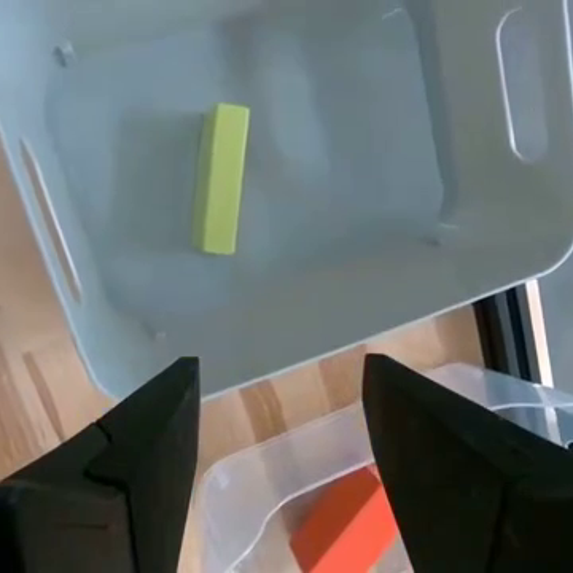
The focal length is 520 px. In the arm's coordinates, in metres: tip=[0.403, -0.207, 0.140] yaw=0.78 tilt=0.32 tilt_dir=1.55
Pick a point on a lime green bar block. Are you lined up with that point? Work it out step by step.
Lime green bar block: pixel (223, 136)
Spot straight below the gripper: (191, 285)
Gap right in the picture ≈ 0.010 m
Gap up in the picture ≈ 0.067 m
Picture right, in the arm's axes = (cos(yaw), sin(yaw)) = (cos(0.78), sin(0.78)) = (0.711, 0.703)
Picture up, in the arm's axes = (-sin(yaw), cos(yaw)) = (-0.703, 0.711)
Move = gap right × picture right + gap up × picture up = 0.010 × (0.711, 0.703) + 0.067 × (-0.703, 0.711) = (-0.040, 0.055) m
Target = tip + move = (0.403, -0.207) + (-0.040, 0.055) = (0.363, -0.152) m
Length of the move = √((-0.040)² + 0.055²) = 0.068 m
Lined up (within 0.02 m)? 0.068 ≥ 0.02, so no
